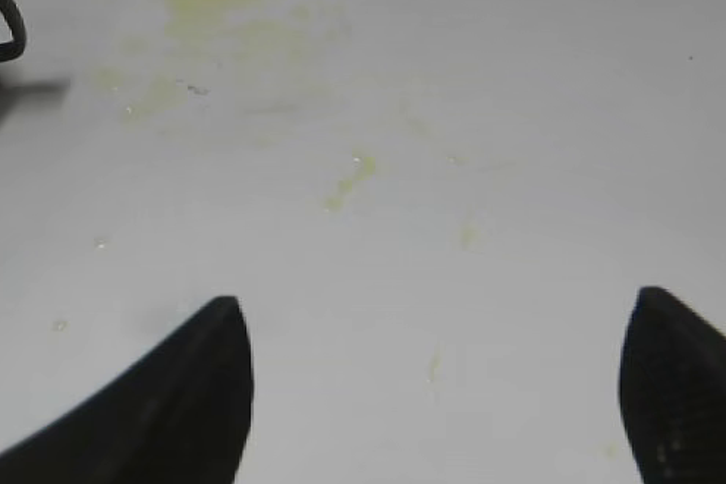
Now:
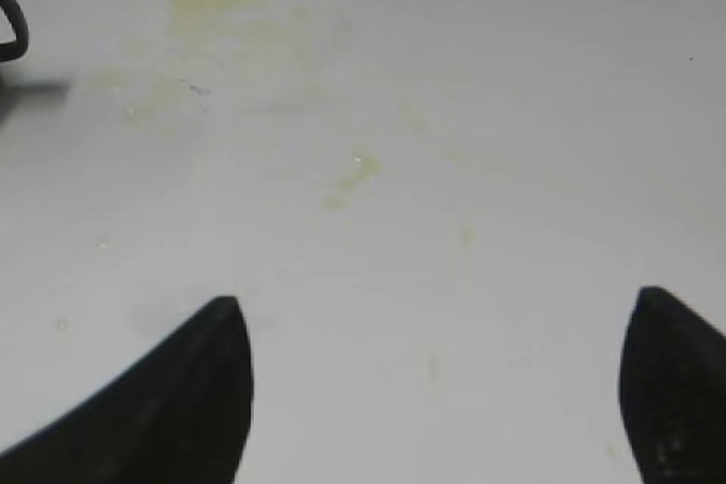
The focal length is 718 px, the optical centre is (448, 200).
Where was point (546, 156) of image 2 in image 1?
[545, 156]
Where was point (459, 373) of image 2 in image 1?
[458, 374]
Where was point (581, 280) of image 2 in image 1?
[580, 281]
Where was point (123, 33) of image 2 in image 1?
[121, 32]
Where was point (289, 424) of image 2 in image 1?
[287, 426]
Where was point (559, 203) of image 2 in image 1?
[558, 203]
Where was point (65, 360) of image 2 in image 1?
[62, 361]
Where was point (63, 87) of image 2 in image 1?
[61, 87]
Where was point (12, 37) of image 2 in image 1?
[9, 37]
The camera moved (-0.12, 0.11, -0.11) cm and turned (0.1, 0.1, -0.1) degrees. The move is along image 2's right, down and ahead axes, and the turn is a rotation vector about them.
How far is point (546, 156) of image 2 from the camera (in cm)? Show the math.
Match in image 1: (545, 156)
Lens distortion: small
Corrected for the turn = (545, 156) rotated by (-0.1, -0.1, 0.1) degrees = (544, 157)
Parallax in x = 544 - 546 = -2 px, too small to triangulate
Estimated depth: about 42.4 cm
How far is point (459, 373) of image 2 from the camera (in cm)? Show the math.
Match in image 1: (458, 374)
Lens distortion: small
Corrected for the turn = (458, 374) rotated by (-0.1, -0.1, 0.1) degrees = (456, 375)
Parallax in x = 456 - 459 = -3 px, too small to triangulate
Estimated depth: about 33.5 cm
